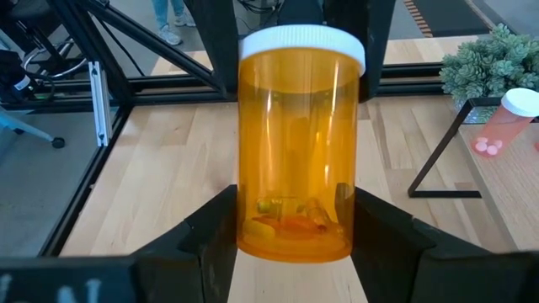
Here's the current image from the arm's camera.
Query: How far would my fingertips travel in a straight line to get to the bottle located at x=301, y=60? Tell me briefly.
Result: approx 5.4 cm
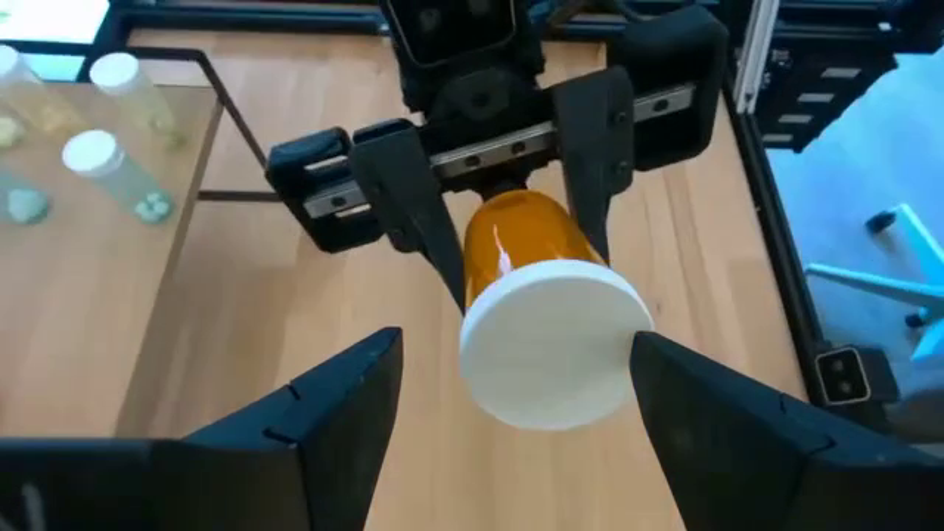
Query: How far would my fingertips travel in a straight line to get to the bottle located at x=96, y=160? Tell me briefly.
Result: approx 26.5 cm
